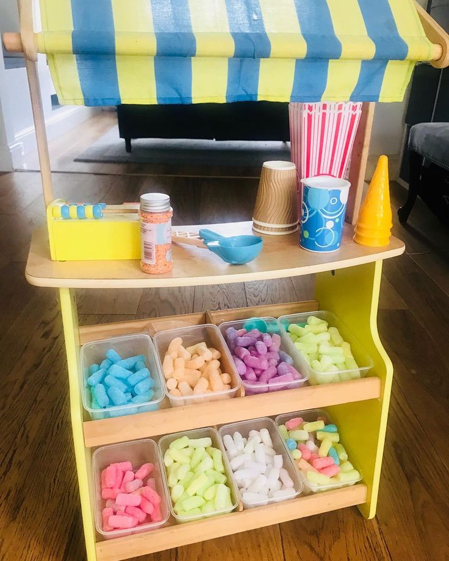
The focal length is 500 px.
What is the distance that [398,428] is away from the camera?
130 cm

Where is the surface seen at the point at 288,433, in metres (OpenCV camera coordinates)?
(0.15, 0.36, 1.16)

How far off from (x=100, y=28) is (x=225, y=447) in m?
0.85

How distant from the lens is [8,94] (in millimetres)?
3328

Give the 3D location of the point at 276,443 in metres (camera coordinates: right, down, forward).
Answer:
(0.12, 0.37, 1.13)

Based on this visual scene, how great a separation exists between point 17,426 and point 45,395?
0.41 ft

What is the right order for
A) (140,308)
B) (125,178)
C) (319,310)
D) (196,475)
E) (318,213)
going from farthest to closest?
1. (125,178)
2. (140,308)
3. (319,310)
4. (196,475)
5. (318,213)

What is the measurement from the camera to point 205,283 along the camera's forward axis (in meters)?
0.79

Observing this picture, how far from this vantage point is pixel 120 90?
74cm

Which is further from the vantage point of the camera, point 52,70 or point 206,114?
point 206,114

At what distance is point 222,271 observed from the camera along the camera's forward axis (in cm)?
81

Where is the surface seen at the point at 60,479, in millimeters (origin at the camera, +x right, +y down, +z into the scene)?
(-375, 456, 1139)

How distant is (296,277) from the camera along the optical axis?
2084mm

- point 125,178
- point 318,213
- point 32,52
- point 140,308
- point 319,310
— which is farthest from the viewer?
point 125,178

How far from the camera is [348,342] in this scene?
107 centimetres

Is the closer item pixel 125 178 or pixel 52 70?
pixel 52 70

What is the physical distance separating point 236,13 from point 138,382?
2.20 ft

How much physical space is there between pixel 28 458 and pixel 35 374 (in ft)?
1.06

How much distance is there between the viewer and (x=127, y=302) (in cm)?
188

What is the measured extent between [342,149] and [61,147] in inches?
145

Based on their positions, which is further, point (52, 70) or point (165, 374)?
point (165, 374)

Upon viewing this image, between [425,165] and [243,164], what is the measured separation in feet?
4.53

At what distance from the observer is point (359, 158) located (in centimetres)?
93
